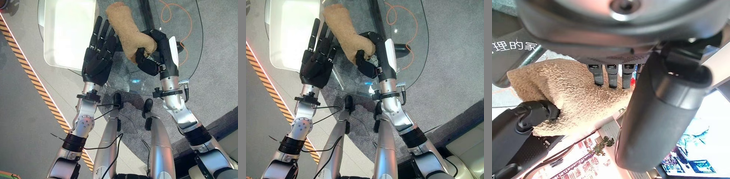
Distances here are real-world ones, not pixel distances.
The direct distance between the spot at pixel 623,62 and the spot at pixel 668,71 works out to 44 millimetres.
Comparing the spot at pixel 527,127 and the spot at pixel 649,142, the smaller distance from the camera belongs to the spot at pixel 649,142.
Along the camera's viewing axis, the spot at pixel 668,71 is 52 millimetres out.
